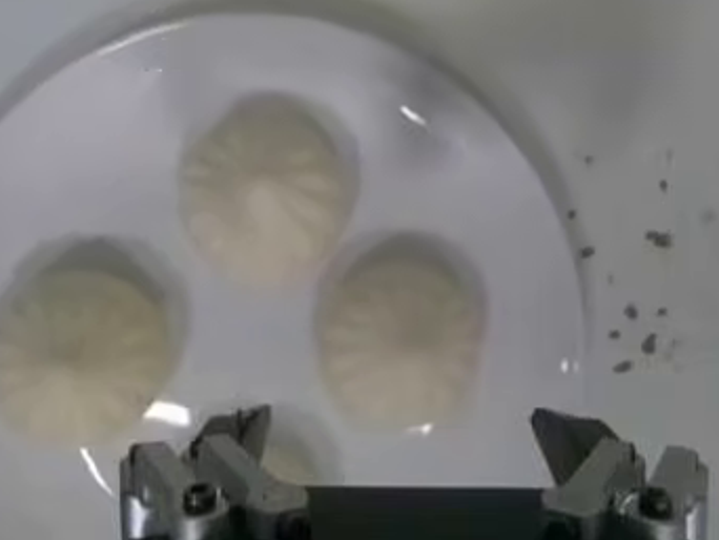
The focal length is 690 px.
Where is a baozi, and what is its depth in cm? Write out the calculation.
Pixel: (404, 335)
Edge pixels: (400, 244), (400, 429)
Size in the image = 429 − 244 = 185 px
Real size ≈ 9.2 cm
Depth = focal length × real size ÷ size in the image = 690 × 9.2 ÷ 185 = 34.3 cm
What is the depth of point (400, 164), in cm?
33.8
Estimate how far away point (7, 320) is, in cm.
31.5
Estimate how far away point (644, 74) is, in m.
0.359
